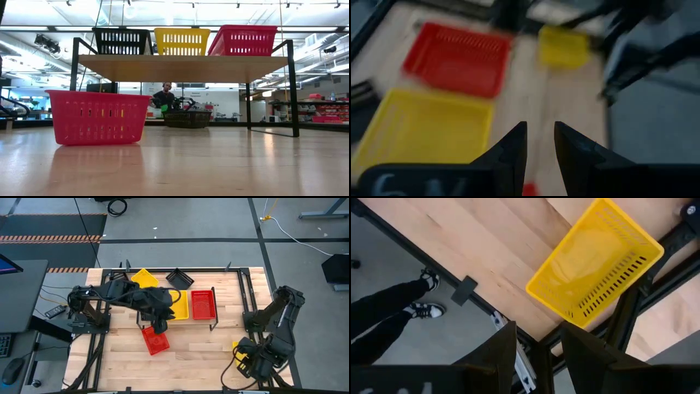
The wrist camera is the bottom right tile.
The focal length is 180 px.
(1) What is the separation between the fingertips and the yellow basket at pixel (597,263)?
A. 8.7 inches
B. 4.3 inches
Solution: A.
